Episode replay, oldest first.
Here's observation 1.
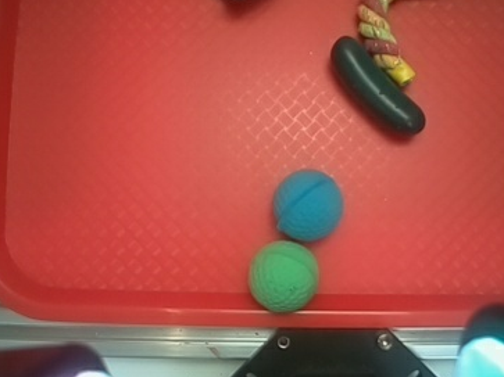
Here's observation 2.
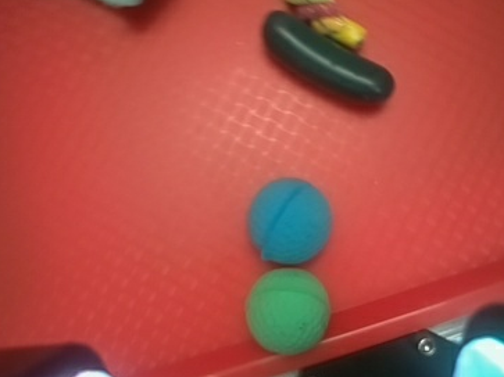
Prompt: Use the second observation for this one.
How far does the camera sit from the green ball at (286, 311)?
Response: 20.2 cm

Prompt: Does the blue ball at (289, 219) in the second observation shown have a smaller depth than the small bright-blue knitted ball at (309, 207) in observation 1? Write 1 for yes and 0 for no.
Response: 1

